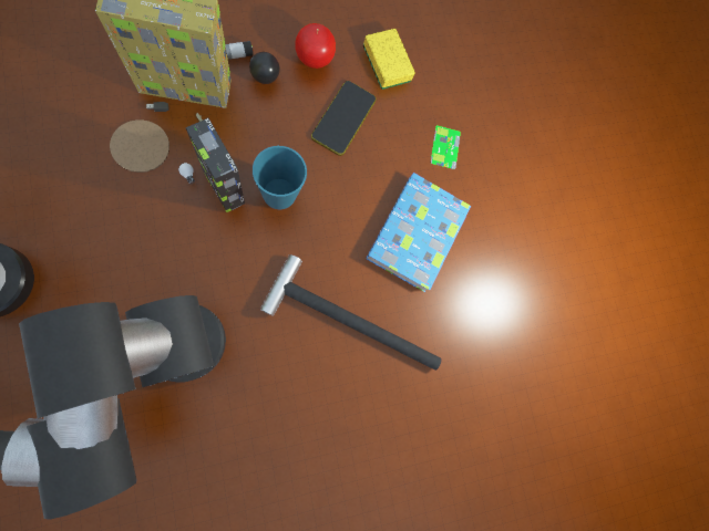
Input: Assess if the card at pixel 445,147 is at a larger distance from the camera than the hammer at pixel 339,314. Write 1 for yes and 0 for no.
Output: 1
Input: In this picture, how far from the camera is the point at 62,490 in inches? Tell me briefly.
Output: It's roughly 19.4 inches from the lens.
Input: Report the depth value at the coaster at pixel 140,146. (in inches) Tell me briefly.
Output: I'd estimate 31.6 inches.
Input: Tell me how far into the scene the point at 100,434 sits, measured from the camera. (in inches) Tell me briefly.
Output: It's about 20.4 inches away.
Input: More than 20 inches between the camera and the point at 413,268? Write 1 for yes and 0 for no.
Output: 1
